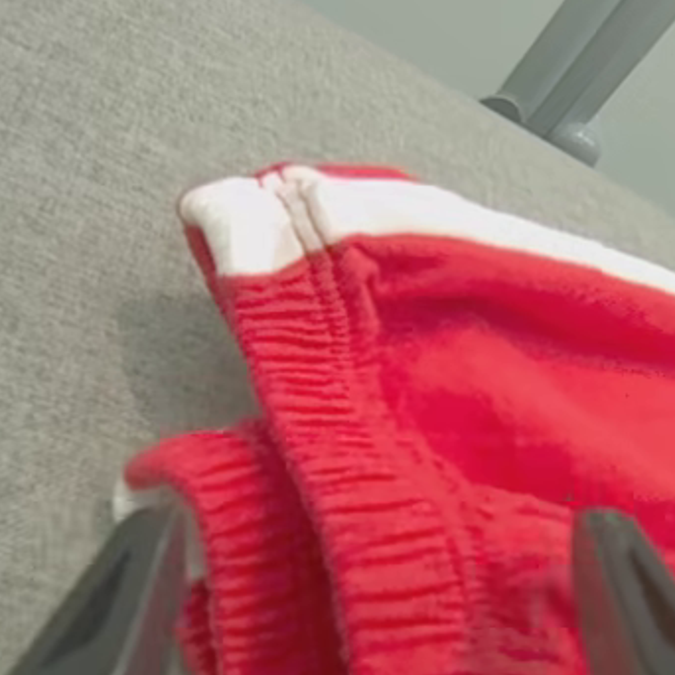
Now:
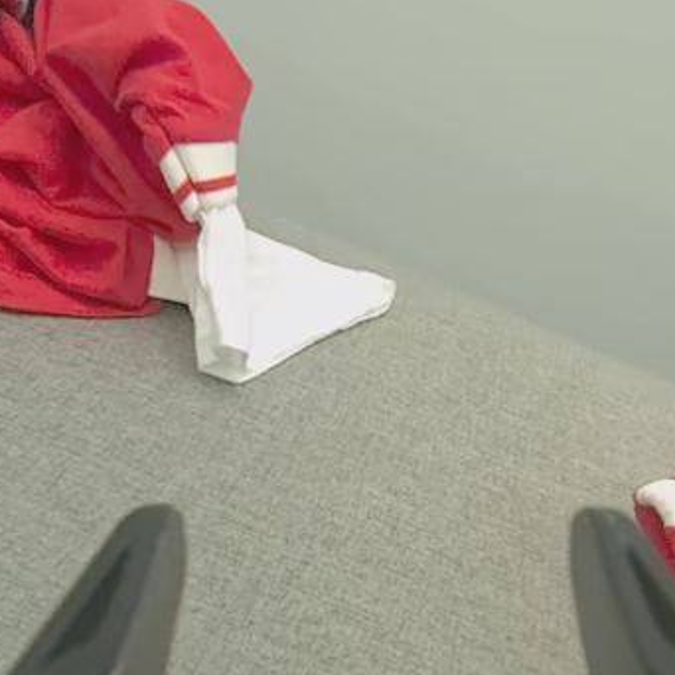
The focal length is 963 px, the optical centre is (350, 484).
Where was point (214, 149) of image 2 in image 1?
out of view
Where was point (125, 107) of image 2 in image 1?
out of view
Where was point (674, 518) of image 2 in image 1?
[233, 258]
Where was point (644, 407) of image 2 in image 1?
[278, 53]
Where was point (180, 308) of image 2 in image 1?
out of view
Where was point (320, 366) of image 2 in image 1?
out of view
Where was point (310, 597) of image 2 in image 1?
out of view
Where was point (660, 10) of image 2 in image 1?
out of view
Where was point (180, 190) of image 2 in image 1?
out of view
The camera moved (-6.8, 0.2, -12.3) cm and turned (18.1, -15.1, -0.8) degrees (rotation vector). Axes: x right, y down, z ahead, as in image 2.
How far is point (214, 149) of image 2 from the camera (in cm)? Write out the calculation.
In image 1: out of view, so can't triangulate
Depth ≈ 28.2 cm
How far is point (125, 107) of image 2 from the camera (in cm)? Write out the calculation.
In image 1: out of view, so can't triangulate
Depth ≈ 27.5 cm
